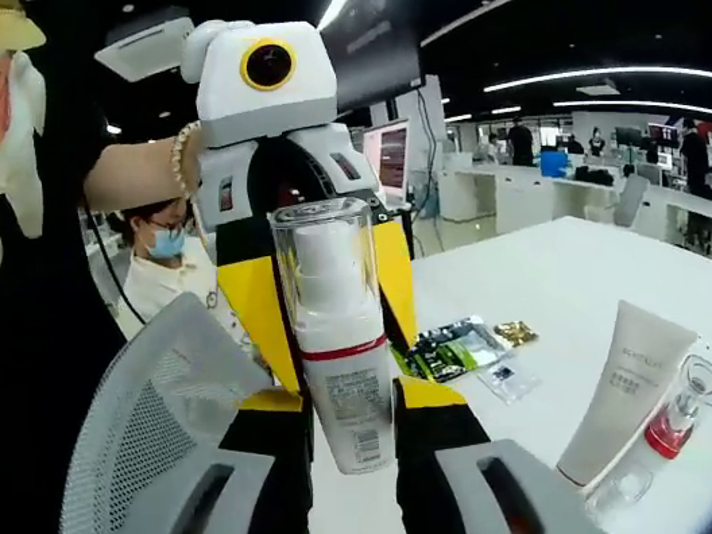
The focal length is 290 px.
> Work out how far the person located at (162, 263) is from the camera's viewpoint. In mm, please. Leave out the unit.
647
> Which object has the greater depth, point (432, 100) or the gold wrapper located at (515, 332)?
point (432, 100)
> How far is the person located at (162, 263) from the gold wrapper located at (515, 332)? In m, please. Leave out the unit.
0.821
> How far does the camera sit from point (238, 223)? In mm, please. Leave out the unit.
107
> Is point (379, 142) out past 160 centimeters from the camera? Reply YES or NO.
NO
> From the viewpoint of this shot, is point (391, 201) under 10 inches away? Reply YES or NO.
NO
